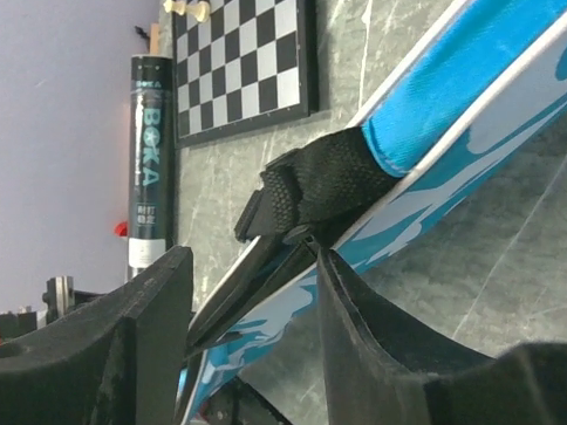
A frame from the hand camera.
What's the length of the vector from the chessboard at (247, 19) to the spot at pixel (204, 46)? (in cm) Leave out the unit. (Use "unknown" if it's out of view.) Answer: 10.9
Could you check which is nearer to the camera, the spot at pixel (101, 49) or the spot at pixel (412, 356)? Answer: spot at pixel (412, 356)
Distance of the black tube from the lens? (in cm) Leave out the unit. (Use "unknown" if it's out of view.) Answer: 74.7
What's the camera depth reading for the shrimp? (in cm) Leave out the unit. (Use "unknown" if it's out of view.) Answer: unknown
